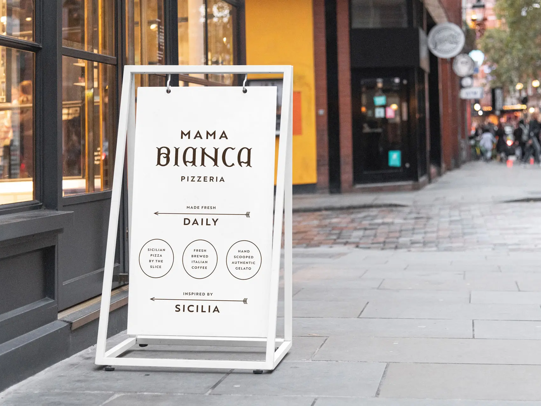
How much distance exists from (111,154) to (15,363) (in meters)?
2.03

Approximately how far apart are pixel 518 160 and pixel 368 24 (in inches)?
704

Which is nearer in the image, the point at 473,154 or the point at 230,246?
the point at 230,246

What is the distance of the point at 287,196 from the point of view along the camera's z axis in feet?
16.1

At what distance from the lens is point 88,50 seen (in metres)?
5.54

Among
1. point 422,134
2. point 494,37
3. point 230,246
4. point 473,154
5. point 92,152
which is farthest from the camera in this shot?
point 494,37

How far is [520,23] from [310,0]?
3371cm

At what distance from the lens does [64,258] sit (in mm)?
5084

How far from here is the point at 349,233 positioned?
1279 cm

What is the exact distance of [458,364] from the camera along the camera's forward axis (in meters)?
4.67

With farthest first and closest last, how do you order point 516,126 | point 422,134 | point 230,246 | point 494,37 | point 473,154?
point 494,37 > point 473,154 > point 516,126 > point 422,134 > point 230,246

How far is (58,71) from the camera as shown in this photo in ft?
16.1

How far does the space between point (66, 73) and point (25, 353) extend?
1832 mm

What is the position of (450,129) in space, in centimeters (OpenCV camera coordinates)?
(713, -290, 3201)

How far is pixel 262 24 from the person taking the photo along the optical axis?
63.8 ft

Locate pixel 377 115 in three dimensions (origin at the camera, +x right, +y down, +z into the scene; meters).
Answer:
(2.64, -2.15, 19.91)

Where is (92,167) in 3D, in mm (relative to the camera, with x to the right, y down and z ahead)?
(-1255, -250, 5713)

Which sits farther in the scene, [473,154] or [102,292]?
[473,154]

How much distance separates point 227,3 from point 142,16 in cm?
257

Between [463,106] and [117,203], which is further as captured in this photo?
[463,106]

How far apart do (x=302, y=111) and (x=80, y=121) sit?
14220mm

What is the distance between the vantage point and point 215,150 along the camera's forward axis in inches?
185

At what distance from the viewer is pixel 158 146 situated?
4.74 metres
